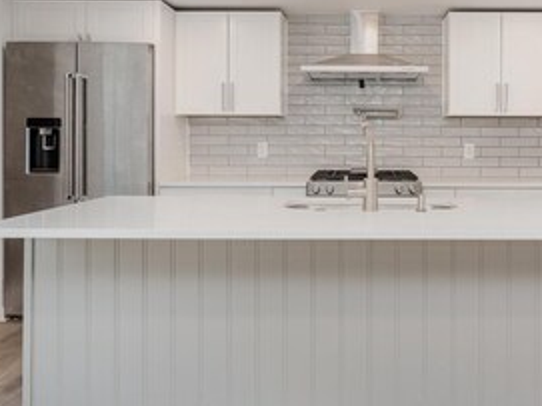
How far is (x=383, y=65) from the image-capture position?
418 centimetres

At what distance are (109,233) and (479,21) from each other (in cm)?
333

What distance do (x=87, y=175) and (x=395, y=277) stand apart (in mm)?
2672

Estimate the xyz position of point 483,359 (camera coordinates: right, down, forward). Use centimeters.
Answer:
(82, 60, 229)

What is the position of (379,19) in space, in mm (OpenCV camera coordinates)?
(841, -1423, 4567)

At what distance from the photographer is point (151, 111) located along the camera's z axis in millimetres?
4319

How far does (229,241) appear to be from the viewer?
7.93 feet

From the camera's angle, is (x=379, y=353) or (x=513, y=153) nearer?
(x=379, y=353)

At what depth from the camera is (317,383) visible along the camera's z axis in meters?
2.40

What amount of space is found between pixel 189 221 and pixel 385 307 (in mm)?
802

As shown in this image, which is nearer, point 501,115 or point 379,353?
point 379,353

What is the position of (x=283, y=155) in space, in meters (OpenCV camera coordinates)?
(0.12, -0.39, 4.95)

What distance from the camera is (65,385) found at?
2.55m

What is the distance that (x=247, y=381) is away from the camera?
2.44 meters

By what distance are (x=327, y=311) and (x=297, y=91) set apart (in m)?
2.84

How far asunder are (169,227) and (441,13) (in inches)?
128

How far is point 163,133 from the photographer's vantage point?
14.7 feet

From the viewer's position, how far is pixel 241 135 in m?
5.00

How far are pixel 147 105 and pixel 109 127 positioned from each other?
11.4 inches

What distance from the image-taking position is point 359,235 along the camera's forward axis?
1.99m
